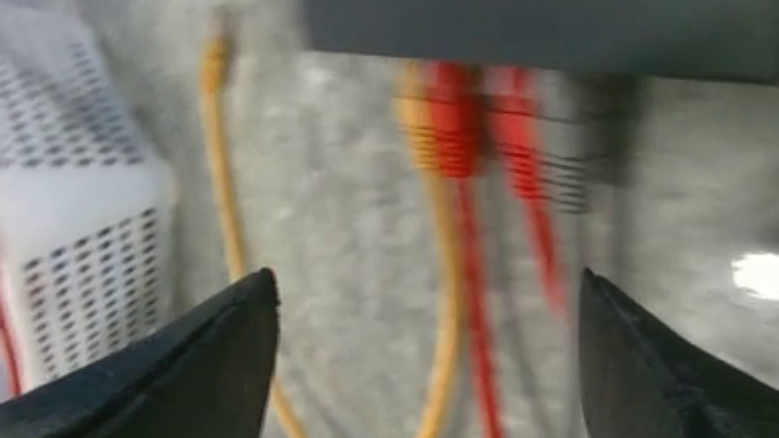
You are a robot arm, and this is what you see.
Q: Project the fingertip-to-white basket at (70, 192) vector onto the approach axis: how long is it, in centimeters?
A: around 19.1cm
Q: Relative to my gripper, is the white basket at (70, 192) on the left or the right?
A: left
